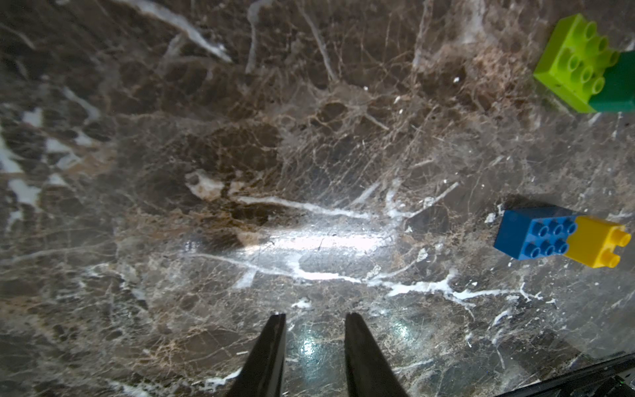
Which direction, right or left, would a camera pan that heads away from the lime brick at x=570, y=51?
left
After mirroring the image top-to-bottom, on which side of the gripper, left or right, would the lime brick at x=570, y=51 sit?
right
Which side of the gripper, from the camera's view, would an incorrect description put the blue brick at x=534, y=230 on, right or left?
left
